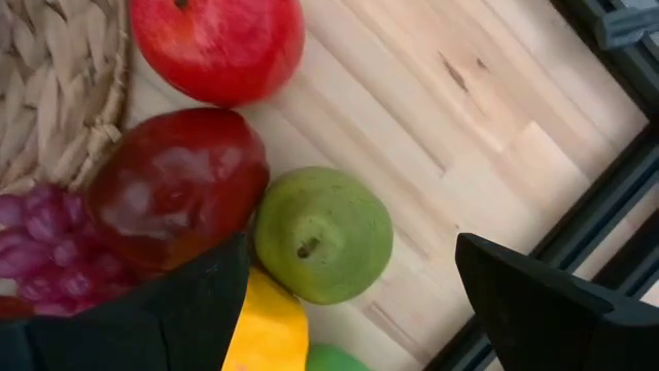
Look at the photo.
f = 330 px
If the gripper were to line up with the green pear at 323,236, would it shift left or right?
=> left
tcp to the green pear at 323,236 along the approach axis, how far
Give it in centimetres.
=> 3.4
